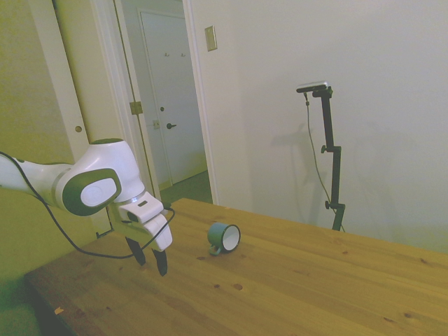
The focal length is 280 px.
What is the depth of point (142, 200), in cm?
61.9
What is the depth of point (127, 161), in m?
0.59
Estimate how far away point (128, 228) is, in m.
0.67
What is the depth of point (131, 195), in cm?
60.5
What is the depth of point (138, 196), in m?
0.62
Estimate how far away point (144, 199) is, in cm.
62.3
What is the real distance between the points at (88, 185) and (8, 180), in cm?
15.0
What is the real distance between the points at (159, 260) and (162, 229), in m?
0.10
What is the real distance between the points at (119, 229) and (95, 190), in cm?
22.0
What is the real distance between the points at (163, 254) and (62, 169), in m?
0.29
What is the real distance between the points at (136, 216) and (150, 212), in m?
0.03
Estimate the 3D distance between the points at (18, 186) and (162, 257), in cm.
33.1
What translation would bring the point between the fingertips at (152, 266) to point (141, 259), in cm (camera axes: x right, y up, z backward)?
-3.6, 1.2, -1.7
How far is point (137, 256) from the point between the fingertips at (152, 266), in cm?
4.9
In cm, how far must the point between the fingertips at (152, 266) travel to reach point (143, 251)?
4.9
